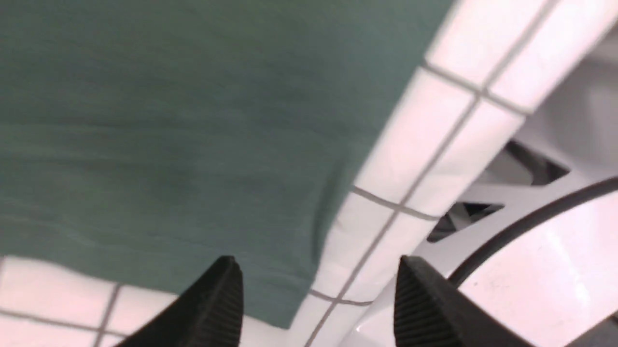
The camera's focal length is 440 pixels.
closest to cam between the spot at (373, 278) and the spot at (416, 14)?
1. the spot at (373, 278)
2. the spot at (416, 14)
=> 2
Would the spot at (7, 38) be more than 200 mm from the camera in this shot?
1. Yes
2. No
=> 2
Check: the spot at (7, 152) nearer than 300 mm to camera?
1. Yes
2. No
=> 1
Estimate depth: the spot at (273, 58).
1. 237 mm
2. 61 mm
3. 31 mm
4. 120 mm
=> 4
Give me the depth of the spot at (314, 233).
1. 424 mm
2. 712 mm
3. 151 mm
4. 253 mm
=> 3
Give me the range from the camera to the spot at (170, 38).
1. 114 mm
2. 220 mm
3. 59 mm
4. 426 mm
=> 1
